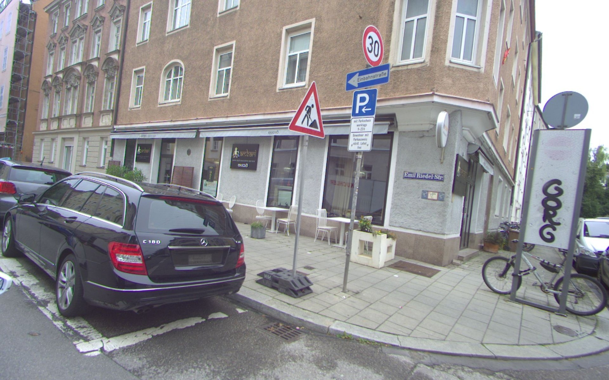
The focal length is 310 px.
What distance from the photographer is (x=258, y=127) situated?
10.9 metres

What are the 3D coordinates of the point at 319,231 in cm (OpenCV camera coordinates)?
(39, 92, 896)

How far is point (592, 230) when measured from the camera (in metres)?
11.7

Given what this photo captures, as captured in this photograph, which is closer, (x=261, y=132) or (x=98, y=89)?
(x=261, y=132)

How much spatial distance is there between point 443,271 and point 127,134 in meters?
16.5

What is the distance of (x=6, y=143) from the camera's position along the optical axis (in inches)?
1085

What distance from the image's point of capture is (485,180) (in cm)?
1167

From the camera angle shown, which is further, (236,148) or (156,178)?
(156,178)

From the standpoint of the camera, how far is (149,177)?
1558cm

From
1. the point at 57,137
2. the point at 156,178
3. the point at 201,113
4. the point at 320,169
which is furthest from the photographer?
the point at 57,137

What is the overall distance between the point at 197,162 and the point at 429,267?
10102mm

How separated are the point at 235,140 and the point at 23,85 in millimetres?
31012

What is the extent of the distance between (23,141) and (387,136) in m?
34.6

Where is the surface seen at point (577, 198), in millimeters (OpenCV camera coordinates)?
(4268, -2, 4921)

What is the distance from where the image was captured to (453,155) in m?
7.48

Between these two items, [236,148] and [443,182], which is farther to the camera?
[236,148]

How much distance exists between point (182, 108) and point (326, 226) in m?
9.33

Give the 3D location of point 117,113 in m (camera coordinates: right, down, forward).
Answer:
(-10.81, -4.67, 17.94)

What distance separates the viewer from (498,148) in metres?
13.8

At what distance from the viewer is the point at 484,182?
38.3 ft

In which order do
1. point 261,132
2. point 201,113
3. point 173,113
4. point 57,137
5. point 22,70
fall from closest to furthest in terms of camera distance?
1. point 261,132
2. point 201,113
3. point 173,113
4. point 57,137
5. point 22,70

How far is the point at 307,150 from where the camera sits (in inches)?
393

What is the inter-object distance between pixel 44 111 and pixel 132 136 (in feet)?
53.9
